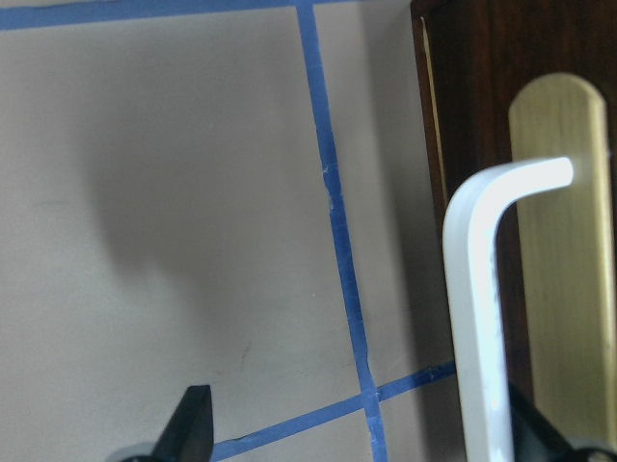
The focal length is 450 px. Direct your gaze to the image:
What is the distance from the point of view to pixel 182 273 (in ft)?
0.793

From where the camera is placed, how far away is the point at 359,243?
0.890ft

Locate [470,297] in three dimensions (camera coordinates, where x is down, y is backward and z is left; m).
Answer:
(0.020, -0.138, -0.049)

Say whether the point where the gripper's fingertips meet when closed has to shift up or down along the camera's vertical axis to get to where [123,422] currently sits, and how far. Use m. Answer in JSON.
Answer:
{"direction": "down", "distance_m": 0.045}

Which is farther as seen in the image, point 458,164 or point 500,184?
point 458,164

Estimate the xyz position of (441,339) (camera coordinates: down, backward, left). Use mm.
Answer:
(71, -296, -86)

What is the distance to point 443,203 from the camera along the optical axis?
0.893 ft

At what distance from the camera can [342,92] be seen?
0.258m

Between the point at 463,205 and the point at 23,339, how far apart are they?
21.6 centimetres

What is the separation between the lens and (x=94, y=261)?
0.747 feet

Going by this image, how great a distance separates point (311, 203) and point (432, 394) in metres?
0.154

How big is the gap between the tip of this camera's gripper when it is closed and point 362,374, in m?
0.127

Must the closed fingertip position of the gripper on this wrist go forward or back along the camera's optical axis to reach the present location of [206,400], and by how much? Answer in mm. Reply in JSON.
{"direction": "back", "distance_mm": 21}

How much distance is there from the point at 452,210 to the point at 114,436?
0.704 feet

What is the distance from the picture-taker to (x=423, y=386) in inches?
11.68

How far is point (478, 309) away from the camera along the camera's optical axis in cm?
13.7

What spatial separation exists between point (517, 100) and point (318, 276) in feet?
0.468

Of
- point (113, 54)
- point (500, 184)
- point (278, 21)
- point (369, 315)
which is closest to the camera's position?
point (500, 184)

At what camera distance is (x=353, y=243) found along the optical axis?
0.270 metres

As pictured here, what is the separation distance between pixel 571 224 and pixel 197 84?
0.185 m

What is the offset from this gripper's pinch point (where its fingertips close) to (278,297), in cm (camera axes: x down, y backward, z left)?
(-2.0, -9.9, 3.2)

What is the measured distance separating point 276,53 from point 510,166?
0.490ft

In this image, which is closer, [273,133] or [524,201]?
[524,201]

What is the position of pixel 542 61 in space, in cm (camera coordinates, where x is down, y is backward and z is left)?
(-6.9, -17.9, -9.3)

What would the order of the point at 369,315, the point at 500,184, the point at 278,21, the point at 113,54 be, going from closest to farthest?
the point at 500,184
the point at 113,54
the point at 278,21
the point at 369,315

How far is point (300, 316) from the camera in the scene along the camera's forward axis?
0.265 metres

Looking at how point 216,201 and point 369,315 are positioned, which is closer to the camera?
point 216,201
